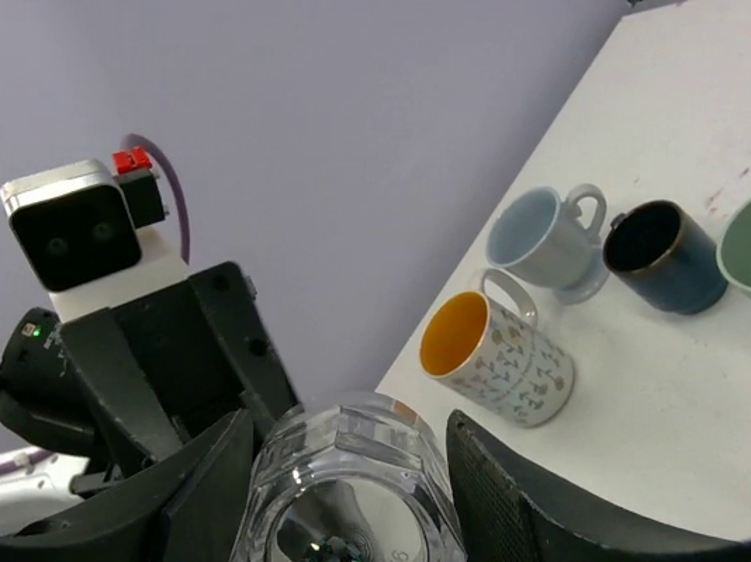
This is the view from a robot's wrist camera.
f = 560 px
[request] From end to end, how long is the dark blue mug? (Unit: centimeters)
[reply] 9.6 centimeters
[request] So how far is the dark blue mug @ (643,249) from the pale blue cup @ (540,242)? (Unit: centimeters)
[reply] 8.1 centimeters
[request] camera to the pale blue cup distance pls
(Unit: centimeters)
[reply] 48.0 centimeters
